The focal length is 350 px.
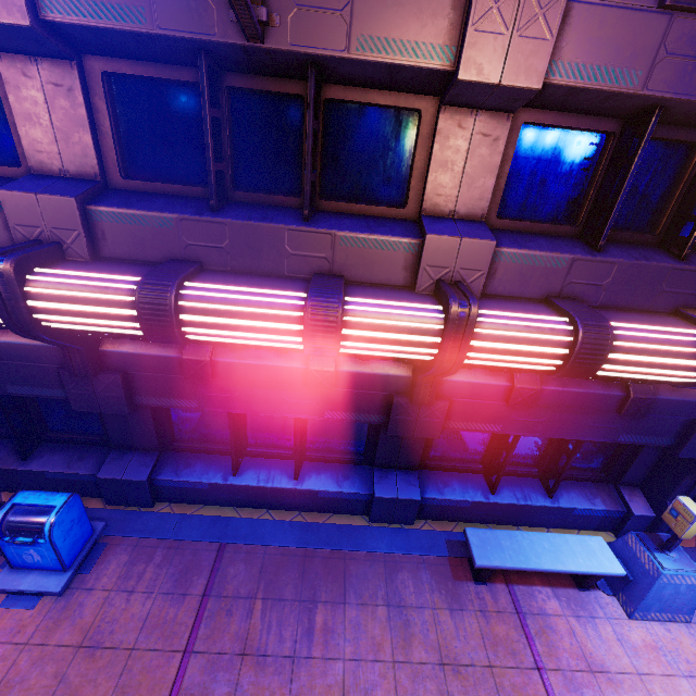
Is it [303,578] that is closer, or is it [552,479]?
[303,578]

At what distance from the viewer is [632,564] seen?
5852 millimetres

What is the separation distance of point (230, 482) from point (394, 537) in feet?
10.6

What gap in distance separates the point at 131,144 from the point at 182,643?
267 inches

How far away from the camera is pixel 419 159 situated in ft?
14.5

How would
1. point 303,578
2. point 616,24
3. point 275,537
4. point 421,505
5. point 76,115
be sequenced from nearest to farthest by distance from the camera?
point 616,24 → point 76,115 → point 303,578 → point 275,537 → point 421,505

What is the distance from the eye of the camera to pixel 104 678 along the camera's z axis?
4.48m

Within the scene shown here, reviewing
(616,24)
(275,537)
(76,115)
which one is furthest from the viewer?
(275,537)

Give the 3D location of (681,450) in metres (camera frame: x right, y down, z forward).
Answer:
(5.63, 1.73, 5.88)

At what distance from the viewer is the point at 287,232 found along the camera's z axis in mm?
4332

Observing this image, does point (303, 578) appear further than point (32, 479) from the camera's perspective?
No

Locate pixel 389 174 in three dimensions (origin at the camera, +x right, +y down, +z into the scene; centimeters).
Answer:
(56, -232, 466)

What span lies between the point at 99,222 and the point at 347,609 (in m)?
6.50

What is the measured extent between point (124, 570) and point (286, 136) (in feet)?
22.9

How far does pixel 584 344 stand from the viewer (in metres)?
4.01

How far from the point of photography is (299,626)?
17.0 ft

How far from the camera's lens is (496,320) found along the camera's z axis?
4.05 m

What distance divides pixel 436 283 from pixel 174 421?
5.47 metres

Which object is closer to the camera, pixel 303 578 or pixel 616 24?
pixel 616 24

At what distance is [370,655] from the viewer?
4953 mm

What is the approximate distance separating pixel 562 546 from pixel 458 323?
479cm

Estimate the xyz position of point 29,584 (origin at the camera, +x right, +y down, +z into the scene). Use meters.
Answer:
(-4.75, 3.53, 5.20)

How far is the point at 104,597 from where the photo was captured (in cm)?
525
